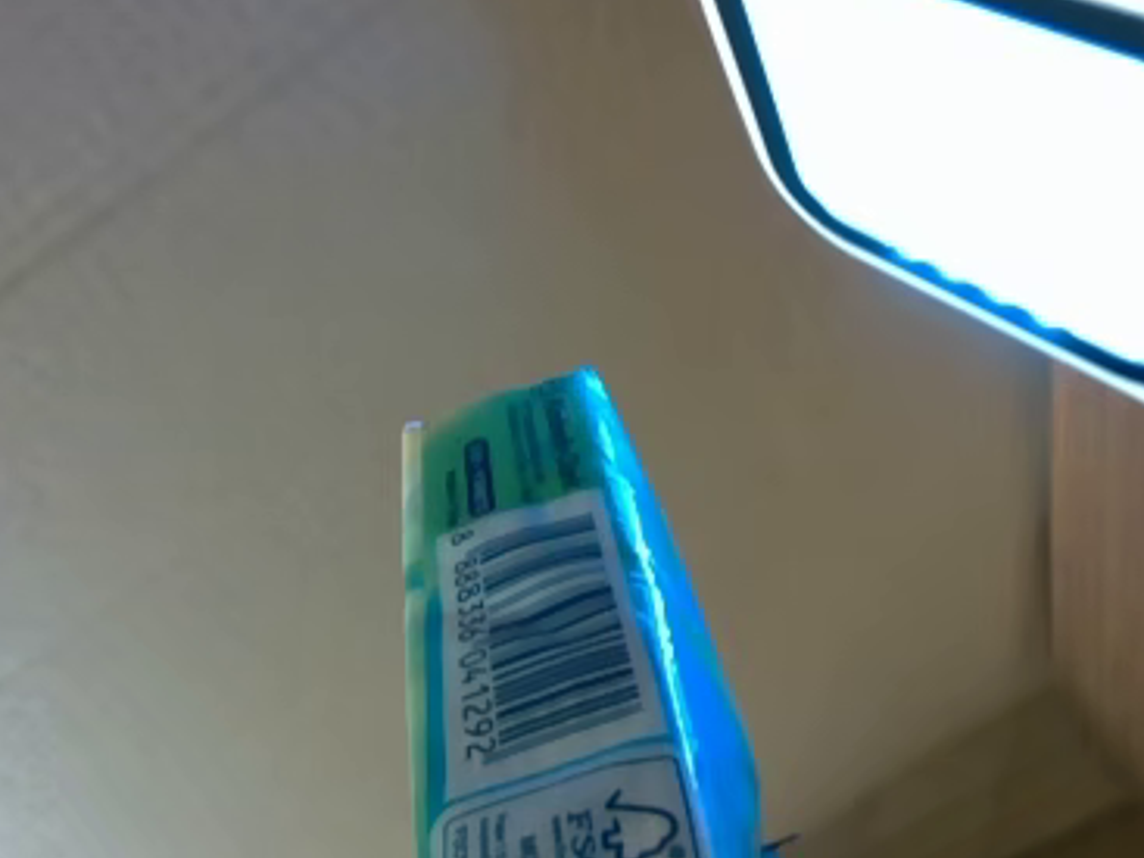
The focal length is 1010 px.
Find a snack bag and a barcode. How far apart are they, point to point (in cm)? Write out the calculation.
Snack bag: pixel (581, 756), depth ≈ 7.3 cm
Barcode: pixel (562, 663), depth ≈ 7.9 cm
Difference in the image plane ≈ 0.6 cm
Depth difference = 7.9 − 7.3 = 0.6 cm
Straight-line distance = √(difference in the image plane² + depth difference²) = √(0.6² + 0.6²) = 0.8 cm
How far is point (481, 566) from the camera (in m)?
0.086
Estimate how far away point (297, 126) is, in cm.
20.7
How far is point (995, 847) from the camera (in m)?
0.874
